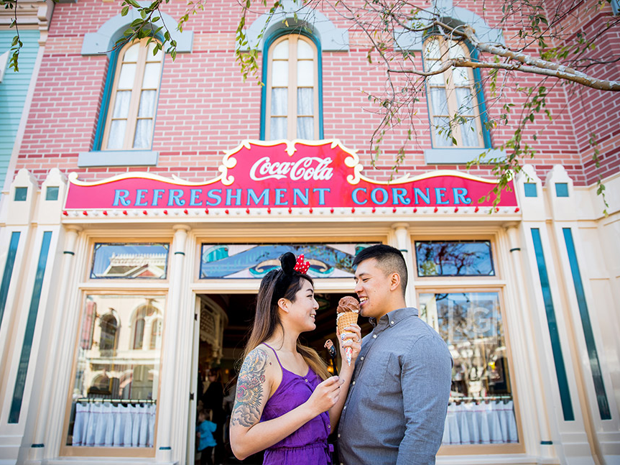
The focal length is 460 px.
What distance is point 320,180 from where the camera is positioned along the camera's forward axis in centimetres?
643

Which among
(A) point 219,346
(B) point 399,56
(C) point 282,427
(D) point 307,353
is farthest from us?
(A) point 219,346

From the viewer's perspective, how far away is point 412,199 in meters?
6.32

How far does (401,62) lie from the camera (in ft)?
24.2

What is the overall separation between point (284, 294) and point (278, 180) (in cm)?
367

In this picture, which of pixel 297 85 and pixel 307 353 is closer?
pixel 307 353

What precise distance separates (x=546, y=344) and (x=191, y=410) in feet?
15.2

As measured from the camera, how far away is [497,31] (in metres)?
7.46

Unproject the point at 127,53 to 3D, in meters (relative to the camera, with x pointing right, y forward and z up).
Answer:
(-3.14, 7.92, 3.07)

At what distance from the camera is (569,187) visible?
643 cm

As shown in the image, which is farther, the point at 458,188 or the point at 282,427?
the point at 458,188

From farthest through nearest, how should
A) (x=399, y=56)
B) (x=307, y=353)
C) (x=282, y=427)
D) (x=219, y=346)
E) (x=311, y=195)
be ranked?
(x=219, y=346)
(x=399, y=56)
(x=311, y=195)
(x=307, y=353)
(x=282, y=427)

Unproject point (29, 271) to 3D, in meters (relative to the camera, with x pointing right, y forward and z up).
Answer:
(-3.72, 6.10, -0.51)

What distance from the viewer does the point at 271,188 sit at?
639 centimetres

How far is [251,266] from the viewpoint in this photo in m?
6.49

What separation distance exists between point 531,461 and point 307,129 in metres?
5.50

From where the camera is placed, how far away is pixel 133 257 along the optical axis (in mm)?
6576

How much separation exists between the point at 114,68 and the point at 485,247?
261 inches

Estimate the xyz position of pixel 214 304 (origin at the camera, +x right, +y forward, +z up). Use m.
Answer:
(-1.91, 9.22, -1.44)

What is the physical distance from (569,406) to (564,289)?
1452 millimetres

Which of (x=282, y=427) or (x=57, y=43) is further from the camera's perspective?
(x=57, y=43)

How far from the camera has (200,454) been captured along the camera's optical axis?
799cm

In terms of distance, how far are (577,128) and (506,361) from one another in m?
3.73
